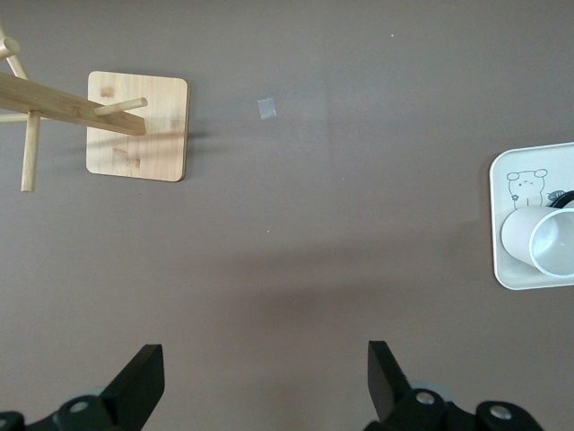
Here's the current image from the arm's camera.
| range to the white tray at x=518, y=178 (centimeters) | 52.9 |
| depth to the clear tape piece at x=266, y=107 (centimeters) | 54.0 |
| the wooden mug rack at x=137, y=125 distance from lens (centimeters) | 53.1 |
